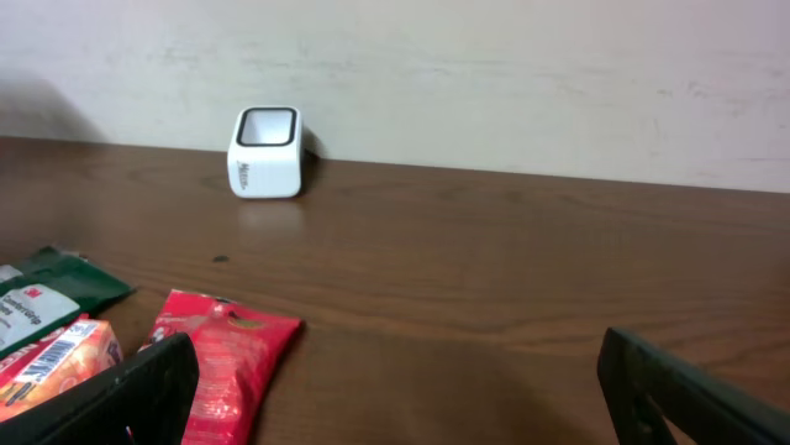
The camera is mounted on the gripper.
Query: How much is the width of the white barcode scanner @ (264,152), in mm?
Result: 86 mm
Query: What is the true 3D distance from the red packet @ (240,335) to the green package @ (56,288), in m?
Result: 0.190 m
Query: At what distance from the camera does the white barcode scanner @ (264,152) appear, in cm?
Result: 47.8 cm
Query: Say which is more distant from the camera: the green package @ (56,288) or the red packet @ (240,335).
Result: the green package
